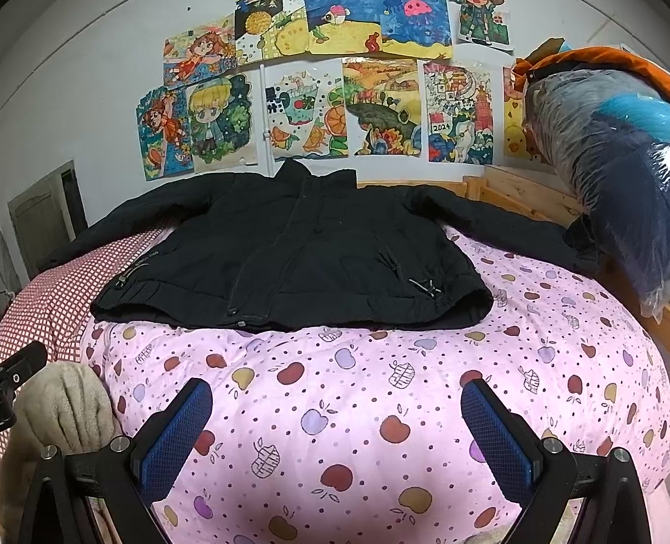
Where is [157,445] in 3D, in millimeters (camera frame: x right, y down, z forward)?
(-50, 47, 61)

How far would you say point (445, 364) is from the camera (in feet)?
0.64

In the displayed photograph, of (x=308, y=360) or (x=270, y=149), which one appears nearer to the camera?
(x=308, y=360)

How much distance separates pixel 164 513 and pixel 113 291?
28.2cm

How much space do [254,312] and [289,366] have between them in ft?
0.34

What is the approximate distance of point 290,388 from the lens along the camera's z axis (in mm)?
189

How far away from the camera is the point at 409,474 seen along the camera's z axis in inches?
5.39

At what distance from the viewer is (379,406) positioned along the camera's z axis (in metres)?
0.17

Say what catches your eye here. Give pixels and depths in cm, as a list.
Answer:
- pink apple-print quilt (379, 404): 17.3 cm
- black padded jacket (293, 255): 35.8 cm

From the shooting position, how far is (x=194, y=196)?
1.949 ft

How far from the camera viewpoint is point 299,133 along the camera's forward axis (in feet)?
3.00

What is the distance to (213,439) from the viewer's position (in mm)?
167

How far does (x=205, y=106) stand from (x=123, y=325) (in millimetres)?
897

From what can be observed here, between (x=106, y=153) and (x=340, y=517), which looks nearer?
(x=340, y=517)

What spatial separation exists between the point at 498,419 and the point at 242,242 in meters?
0.36

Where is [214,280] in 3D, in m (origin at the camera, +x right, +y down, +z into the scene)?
(-0.148, 0.008, 0.344)

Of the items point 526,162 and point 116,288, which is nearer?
point 116,288

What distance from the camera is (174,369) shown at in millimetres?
224
